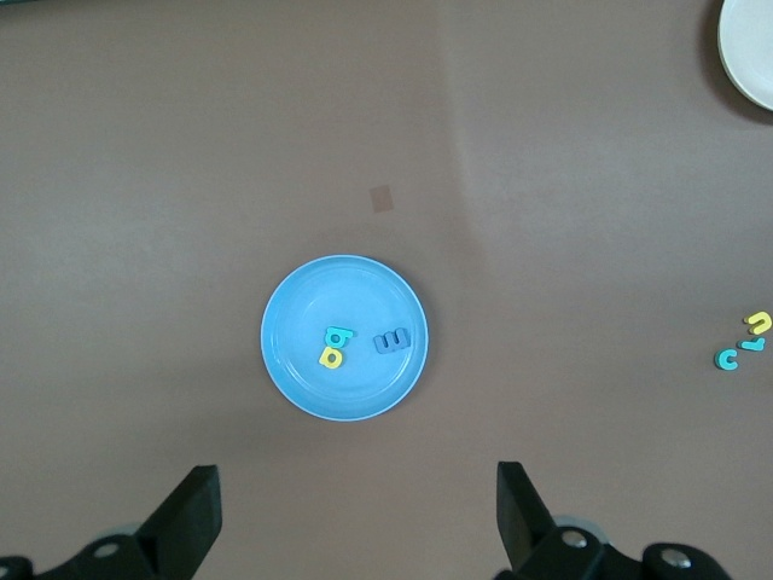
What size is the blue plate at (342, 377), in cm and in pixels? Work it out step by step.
Actual span: about 19.7 cm
Edge pixels: (261, 338), (428, 338)
Apparent span = 428 - 261 = 167 px
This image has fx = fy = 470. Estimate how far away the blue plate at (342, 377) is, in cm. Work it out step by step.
Distance = focal length * actual span / apparent span = 470 * 19.7 / 167 = 55.4 cm
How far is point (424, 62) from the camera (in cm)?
54.8
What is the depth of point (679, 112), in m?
0.54
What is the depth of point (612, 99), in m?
0.54
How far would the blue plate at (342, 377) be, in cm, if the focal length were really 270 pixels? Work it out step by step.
Distance = focal length * actual span / apparent span = 270 * 19.7 / 167 = 31.9 cm
